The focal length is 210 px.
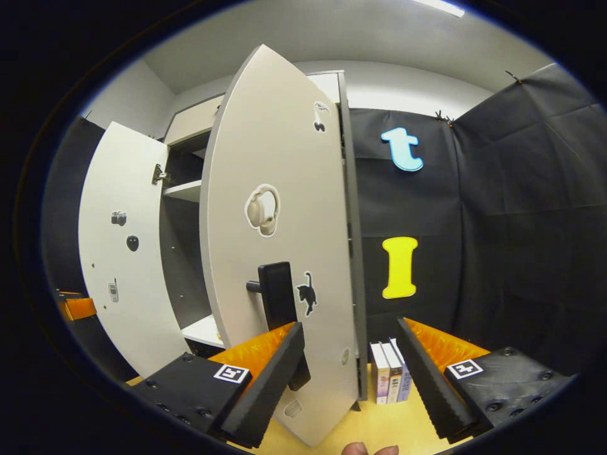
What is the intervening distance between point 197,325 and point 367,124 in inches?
48.89

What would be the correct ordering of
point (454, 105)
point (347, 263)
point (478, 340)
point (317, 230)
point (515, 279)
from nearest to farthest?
1. point (317, 230)
2. point (347, 263)
3. point (515, 279)
4. point (478, 340)
5. point (454, 105)

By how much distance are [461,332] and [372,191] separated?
3.282 feet

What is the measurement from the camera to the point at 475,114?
0.597 metres

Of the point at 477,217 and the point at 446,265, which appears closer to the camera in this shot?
the point at 477,217

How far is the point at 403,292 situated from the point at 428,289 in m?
0.139

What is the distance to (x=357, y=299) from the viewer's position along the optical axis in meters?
0.336

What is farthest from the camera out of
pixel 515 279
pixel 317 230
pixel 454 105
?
pixel 454 105

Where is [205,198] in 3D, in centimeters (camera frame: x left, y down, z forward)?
(7.5, -2.4, 13.9)

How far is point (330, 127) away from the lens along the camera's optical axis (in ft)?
1.095

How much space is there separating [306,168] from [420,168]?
869 mm

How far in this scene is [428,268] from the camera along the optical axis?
82.2cm

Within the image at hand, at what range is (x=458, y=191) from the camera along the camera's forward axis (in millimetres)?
823

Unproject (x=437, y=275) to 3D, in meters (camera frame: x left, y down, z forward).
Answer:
(-0.652, 0.271, 0.812)

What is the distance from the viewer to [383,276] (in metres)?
0.844

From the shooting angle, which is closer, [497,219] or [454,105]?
[497,219]

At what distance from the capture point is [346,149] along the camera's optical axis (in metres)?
0.359

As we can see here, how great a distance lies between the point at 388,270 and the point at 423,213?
1.169 ft

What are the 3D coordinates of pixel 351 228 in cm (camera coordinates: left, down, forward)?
(-8.5, 0.2, 34.7)

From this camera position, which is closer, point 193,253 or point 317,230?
point 317,230

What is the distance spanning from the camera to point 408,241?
843mm

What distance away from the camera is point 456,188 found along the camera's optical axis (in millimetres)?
826

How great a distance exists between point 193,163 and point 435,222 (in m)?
1.073
